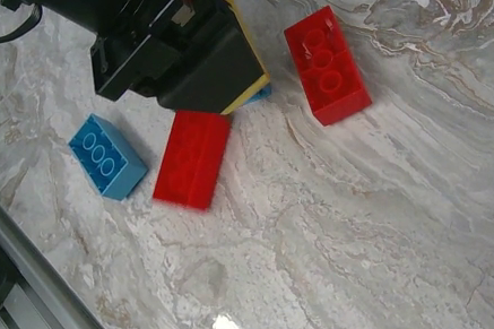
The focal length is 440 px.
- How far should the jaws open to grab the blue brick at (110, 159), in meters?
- 0.037 meters
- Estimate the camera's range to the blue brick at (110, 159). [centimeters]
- 31.7 centimeters
